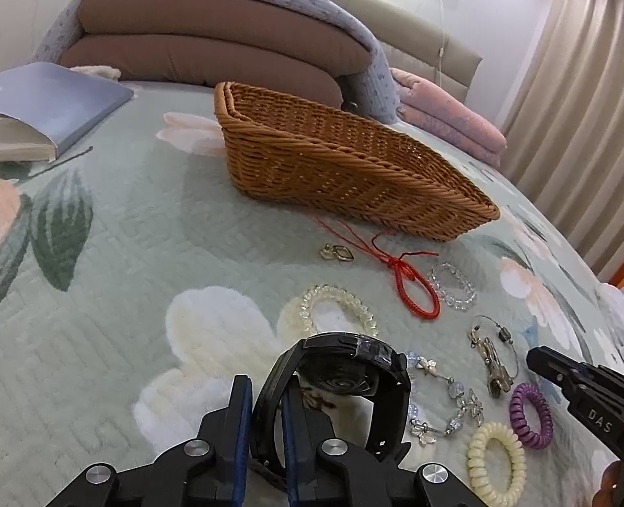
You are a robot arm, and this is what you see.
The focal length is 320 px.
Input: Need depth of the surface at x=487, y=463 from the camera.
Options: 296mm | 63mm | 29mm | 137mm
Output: 137mm
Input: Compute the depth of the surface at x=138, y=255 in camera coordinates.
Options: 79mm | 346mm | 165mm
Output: 165mm
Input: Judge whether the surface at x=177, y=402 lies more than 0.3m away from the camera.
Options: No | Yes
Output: No
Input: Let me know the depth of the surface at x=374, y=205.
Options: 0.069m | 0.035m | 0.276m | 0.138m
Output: 0.276m
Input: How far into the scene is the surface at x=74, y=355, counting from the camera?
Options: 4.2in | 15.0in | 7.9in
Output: 4.2in
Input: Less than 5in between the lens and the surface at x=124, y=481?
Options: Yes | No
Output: Yes
